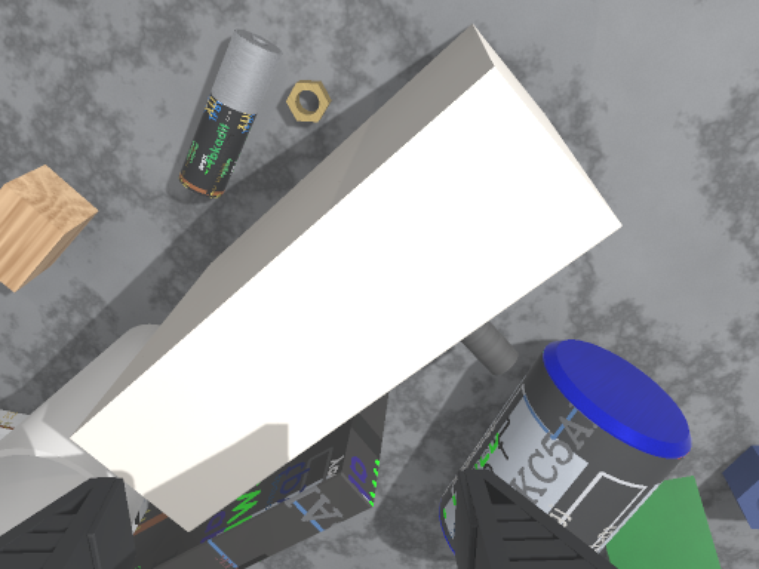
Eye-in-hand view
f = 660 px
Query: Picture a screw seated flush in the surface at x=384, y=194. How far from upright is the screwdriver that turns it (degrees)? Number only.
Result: 0
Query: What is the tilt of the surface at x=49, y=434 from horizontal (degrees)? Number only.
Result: 85
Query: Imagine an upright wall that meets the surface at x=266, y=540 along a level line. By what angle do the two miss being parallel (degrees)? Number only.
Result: 90
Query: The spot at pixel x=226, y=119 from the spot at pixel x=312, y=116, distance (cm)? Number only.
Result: 3.6
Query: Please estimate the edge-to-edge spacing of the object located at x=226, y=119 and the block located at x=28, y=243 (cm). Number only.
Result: 5.3
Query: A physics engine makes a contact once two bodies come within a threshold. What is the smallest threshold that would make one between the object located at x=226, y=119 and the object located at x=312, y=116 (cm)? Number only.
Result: 0.9
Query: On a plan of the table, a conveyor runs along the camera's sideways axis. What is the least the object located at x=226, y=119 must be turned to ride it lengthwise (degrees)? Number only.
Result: 63
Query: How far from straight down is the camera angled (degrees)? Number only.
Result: 26
